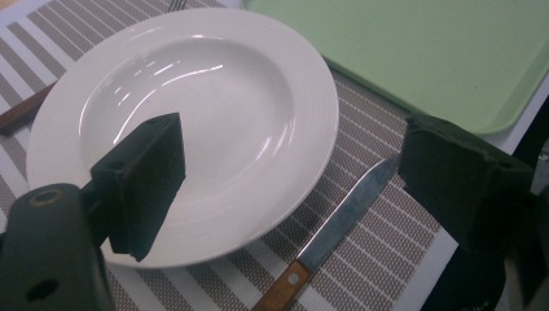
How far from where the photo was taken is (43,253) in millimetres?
52

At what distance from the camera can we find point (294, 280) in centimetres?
16.0

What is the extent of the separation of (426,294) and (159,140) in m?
0.167

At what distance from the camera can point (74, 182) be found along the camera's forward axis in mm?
180

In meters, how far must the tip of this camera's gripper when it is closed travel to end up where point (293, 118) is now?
0.091

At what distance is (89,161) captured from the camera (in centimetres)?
19.3

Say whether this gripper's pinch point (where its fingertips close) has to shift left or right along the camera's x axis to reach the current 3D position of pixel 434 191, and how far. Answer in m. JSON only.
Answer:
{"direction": "right", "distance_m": 0.044}

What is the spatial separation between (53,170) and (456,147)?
219 millimetres

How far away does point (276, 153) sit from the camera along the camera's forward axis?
19.5 centimetres

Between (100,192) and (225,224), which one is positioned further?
(225,224)

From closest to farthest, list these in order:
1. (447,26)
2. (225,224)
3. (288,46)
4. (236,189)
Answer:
1. (225,224)
2. (236,189)
3. (288,46)
4. (447,26)

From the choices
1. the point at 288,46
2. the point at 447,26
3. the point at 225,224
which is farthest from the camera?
the point at 447,26

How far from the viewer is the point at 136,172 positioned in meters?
0.073

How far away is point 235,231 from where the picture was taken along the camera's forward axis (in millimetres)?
154

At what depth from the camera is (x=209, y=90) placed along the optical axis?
0.235 meters

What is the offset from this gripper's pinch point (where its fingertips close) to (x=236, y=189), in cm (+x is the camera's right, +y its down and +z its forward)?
(-3.0, 2.7, 7.9)

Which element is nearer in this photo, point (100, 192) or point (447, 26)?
point (100, 192)

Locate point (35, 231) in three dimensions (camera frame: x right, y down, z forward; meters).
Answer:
(-0.049, 0.015, 0.057)

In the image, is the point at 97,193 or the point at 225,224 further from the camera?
the point at 225,224

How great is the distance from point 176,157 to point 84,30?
0.290 meters

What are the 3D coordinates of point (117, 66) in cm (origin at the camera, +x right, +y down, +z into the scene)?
(-12.7, -7.2, 22.5)

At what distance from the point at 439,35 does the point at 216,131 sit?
219mm

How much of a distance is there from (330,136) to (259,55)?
0.314 ft

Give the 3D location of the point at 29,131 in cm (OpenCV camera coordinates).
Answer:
(-20.7, -2.0, 23.5)

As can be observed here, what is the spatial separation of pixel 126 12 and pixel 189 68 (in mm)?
134

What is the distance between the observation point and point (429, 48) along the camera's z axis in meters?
0.248

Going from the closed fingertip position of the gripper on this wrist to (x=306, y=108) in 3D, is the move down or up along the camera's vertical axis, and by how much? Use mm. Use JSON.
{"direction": "up", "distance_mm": 28}
